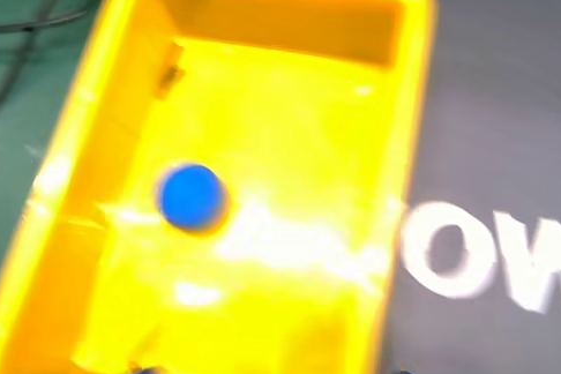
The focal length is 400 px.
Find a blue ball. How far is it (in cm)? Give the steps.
Location: (191, 193)
Opposite edges: (158, 197), (224, 197)
Apparent size = 224 - 158 = 66 px
Actual size ≈ 3.1 cm
Distance from the camera = focal length * actual size / apparent size = 400 * 3.1 / 66 = 18.8 cm
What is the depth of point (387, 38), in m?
0.191
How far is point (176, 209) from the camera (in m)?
0.189
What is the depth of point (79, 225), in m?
0.187
